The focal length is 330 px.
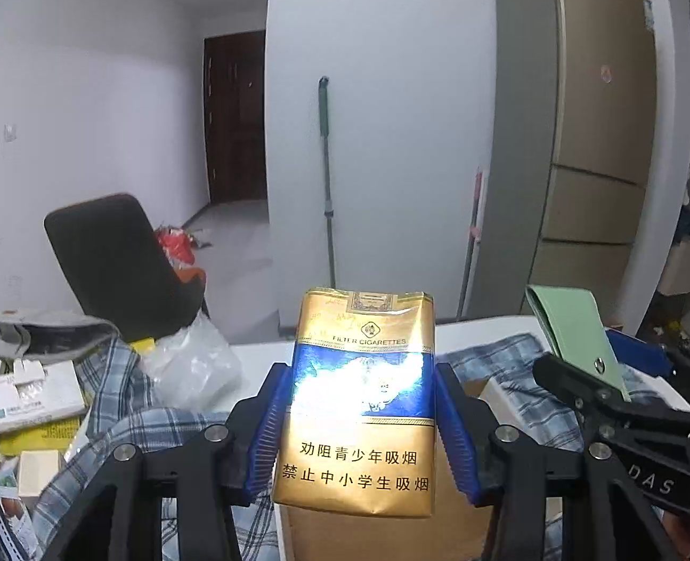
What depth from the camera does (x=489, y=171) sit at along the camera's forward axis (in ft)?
4.229

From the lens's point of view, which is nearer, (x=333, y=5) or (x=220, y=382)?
(x=220, y=382)

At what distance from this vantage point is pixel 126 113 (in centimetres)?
182.9

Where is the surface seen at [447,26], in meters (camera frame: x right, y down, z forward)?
(0.401, -1.043, 0.995)

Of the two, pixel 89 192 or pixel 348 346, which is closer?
pixel 348 346

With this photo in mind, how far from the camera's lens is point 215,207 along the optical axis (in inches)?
150.58

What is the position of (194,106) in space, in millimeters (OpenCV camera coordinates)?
(-1740, -1977, 3070)

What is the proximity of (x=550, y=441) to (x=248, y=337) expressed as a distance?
158.2 centimetres

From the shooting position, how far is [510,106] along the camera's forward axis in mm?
1024

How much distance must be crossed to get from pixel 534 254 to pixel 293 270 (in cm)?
100.3

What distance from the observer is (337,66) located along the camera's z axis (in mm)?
1081

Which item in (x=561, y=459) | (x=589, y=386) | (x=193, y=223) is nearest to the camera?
(x=561, y=459)

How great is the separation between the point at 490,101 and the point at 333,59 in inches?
26.58

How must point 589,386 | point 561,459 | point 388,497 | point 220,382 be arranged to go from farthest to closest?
point 220,382 > point 589,386 > point 388,497 > point 561,459

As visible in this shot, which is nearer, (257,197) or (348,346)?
(348,346)

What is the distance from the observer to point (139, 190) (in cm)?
221.0

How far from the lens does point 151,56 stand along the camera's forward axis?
6.421 feet

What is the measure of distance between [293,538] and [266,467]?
0.215 metres

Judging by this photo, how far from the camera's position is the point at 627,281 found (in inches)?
44.89

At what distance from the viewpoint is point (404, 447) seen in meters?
0.095

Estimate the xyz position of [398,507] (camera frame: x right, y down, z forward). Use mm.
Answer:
(16, 72, 84)

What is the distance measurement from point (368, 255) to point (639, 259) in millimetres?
1334

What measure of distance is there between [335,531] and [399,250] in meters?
1.304
